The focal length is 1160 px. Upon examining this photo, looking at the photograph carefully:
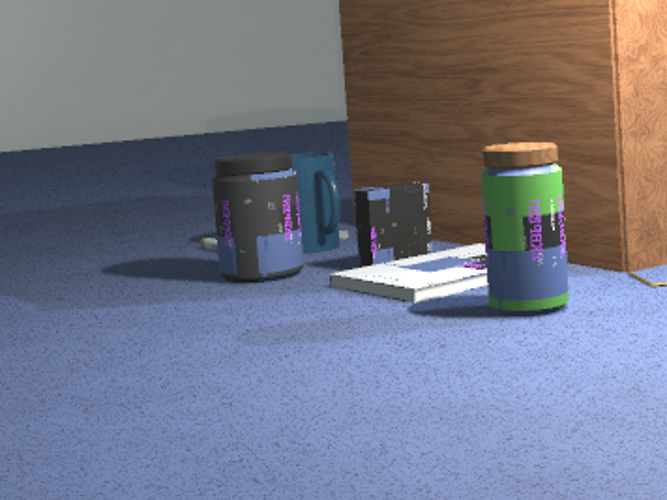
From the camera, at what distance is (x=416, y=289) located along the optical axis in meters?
0.960

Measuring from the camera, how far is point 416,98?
1.268m

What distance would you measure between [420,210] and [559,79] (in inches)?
7.31

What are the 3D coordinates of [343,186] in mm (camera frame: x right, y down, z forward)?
(17, -105, 1917)

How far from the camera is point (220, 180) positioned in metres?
1.105

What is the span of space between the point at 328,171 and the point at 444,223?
0.138m

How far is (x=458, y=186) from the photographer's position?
1.221 m

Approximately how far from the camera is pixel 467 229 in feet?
3.993

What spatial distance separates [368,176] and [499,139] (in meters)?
0.276

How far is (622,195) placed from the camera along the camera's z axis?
3.273ft

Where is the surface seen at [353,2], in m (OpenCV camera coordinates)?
(0.022, -0.292, 1.362)

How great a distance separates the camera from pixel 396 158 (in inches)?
52.18

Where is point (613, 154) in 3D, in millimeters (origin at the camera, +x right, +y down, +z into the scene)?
(245, -83, 995)

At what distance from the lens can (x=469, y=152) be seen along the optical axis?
1.193 meters

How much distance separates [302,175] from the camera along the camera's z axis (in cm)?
124.5
